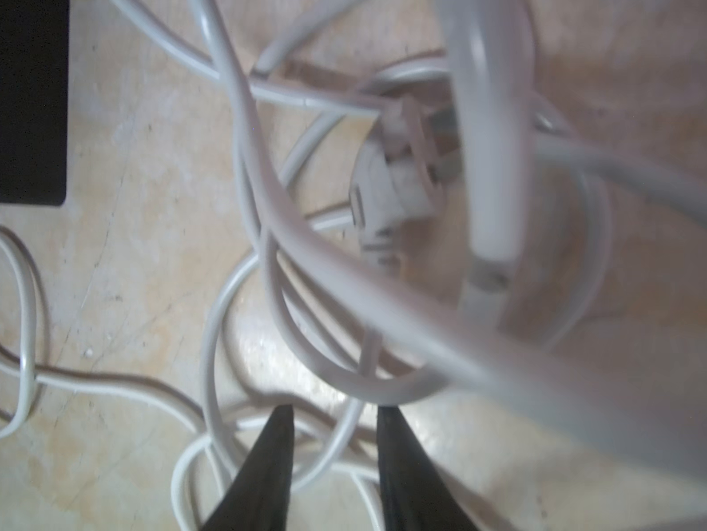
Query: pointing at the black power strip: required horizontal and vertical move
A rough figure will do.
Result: left: 17 cm, then up: 11 cm
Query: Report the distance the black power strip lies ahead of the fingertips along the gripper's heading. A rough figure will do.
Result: 12 cm
